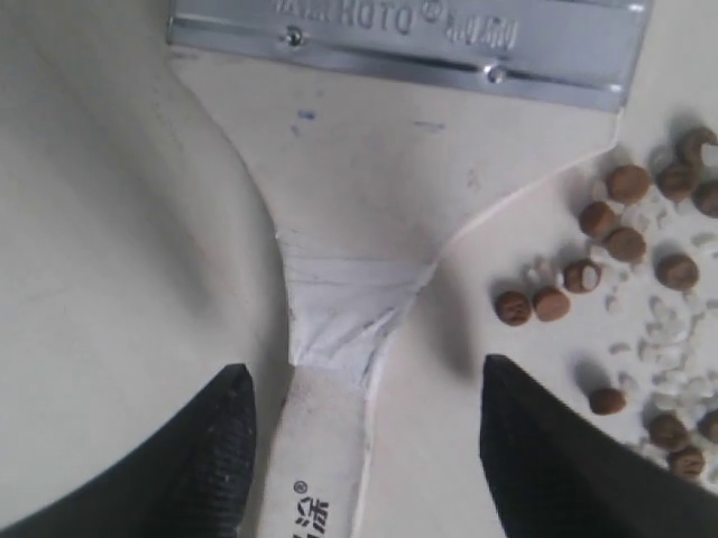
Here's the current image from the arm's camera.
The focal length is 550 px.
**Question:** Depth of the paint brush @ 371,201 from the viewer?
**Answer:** 4.6 inches

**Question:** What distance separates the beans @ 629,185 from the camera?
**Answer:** 4.6 inches

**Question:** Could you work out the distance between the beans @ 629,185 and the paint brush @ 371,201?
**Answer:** 2.1 inches

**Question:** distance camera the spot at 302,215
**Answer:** 4.7 inches

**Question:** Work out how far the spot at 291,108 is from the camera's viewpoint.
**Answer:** 4.5 inches

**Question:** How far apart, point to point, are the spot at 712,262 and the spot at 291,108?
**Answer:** 3.7 inches

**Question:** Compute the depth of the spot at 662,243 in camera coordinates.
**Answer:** 4.7 inches

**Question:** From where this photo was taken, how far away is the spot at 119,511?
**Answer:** 2.7 inches

